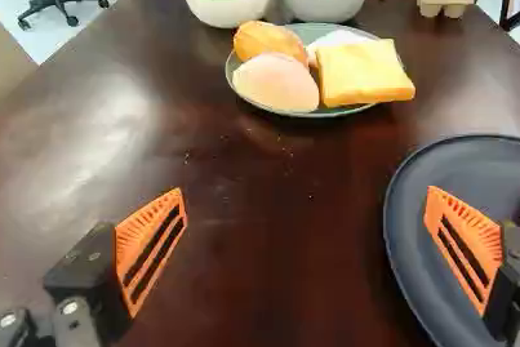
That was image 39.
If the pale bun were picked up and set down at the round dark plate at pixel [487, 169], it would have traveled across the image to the right.
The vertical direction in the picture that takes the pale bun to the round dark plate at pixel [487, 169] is down.
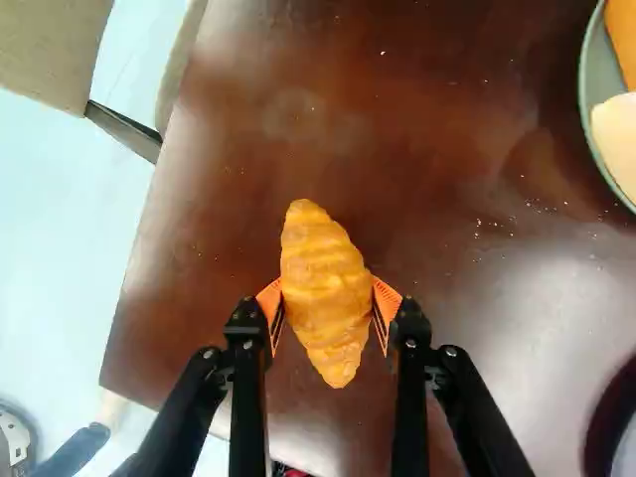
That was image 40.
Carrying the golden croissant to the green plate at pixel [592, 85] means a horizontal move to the right in the frame.
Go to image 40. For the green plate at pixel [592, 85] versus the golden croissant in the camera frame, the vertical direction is up.
